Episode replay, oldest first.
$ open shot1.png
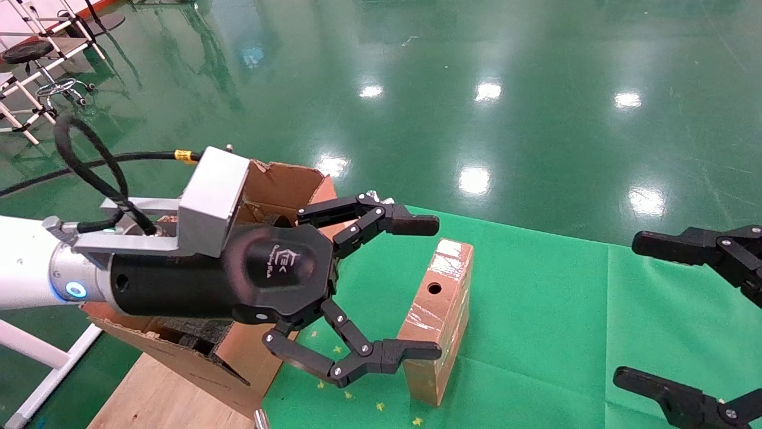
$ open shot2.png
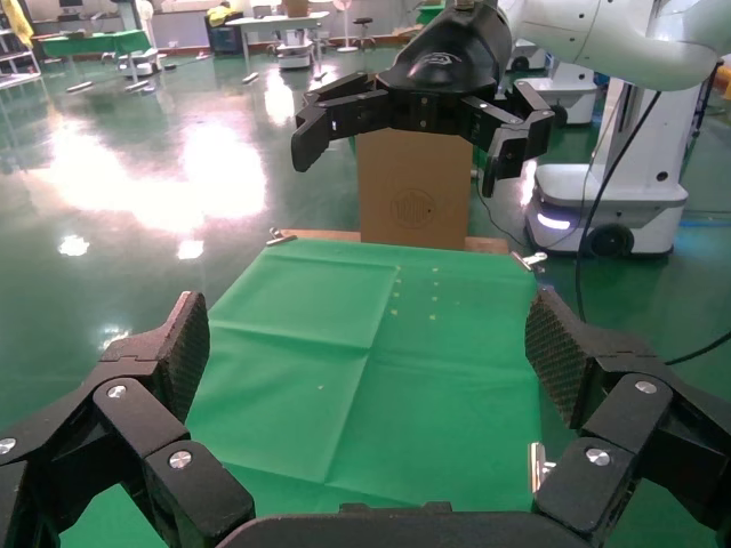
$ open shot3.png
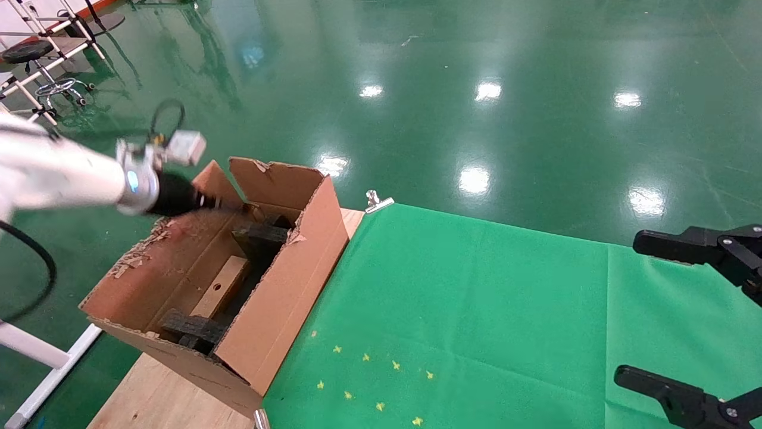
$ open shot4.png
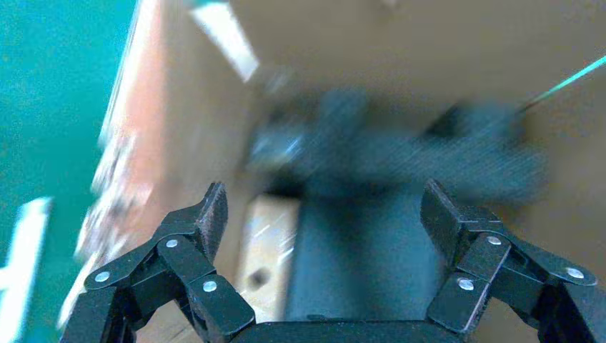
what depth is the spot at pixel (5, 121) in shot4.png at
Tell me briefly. I'd say 0.37 m.
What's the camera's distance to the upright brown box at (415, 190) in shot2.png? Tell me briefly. I'd say 1.98 m.
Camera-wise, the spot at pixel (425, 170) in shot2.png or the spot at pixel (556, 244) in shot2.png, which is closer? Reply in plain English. The spot at pixel (425, 170) in shot2.png, by the look of it.
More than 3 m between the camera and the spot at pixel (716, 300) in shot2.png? No.
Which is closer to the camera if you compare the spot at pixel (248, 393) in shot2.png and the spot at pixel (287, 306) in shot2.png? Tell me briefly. It's the spot at pixel (248, 393) in shot2.png.
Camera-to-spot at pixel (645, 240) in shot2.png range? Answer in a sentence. The spot at pixel (645, 240) in shot2.png sits about 2.49 m away.
